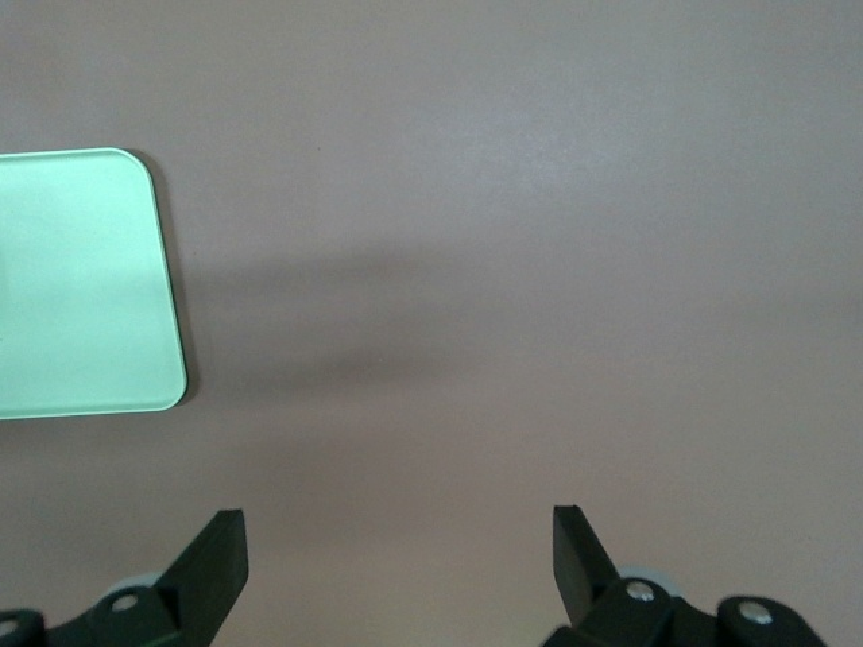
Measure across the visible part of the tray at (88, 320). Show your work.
Physical span ≈ 27.2 cm
Edges: (79, 149), (93, 413)
Span in pixels = √((93 − 79)² + (413 − 149)²) = 264 px
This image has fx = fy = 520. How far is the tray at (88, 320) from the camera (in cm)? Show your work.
Distance from the camera = focal length × physical span / span in pixels = 520 × 27.2 / 264 = 53.6 cm
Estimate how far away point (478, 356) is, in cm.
54.2
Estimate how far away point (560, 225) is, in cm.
50.9
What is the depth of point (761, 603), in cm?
9.5
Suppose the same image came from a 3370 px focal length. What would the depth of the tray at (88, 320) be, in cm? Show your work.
Distance from the camera = focal length × physical span / span in pixels = 3370 × 27.2 / 264 = 347.2 cm
